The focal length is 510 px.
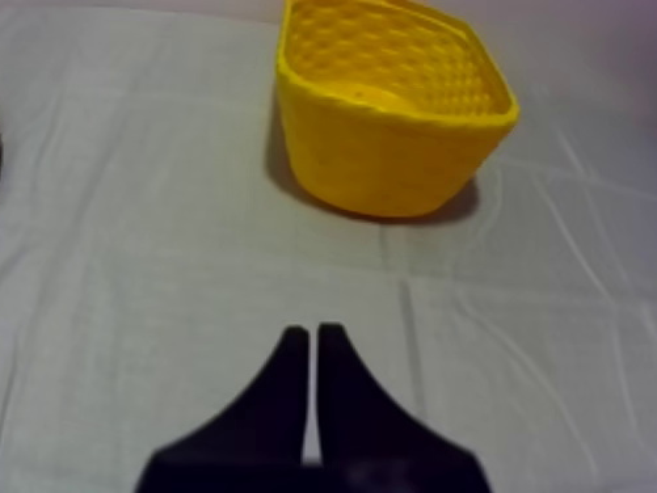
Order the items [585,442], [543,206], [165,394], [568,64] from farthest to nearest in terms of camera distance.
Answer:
[568,64] > [543,206] > [585,442] > [165,394]

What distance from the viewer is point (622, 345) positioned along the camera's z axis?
0.355 m

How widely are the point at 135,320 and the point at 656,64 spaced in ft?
2.476

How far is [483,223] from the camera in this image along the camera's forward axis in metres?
0.413

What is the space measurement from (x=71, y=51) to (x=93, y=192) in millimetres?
231

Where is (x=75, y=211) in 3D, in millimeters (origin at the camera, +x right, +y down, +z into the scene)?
(-180, -25, 330)

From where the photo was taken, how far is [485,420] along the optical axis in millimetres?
291

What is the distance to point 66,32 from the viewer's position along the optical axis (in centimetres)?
49.3

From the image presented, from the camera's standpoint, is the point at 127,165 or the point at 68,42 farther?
the point at 68,42

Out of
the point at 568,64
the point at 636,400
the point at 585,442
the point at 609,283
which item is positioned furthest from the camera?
the point at 568,64

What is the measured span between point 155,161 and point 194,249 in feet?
0.312

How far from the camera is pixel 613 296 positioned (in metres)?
0.390

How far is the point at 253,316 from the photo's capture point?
0.308 m

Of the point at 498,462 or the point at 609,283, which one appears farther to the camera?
the point at 609,283

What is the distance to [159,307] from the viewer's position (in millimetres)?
297

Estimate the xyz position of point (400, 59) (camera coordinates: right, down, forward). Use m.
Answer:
(0.073, -0.189, 0.489)

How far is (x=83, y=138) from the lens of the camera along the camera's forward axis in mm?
382

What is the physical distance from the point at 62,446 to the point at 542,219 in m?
0.417

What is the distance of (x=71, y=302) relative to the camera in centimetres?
28.4

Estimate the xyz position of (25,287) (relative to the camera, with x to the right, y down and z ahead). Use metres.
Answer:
(-0.192, 0.026, 0.281)

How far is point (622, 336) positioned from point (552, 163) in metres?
0.220

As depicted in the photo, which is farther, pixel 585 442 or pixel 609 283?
pixel 609 283

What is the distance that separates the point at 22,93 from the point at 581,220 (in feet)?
1.809
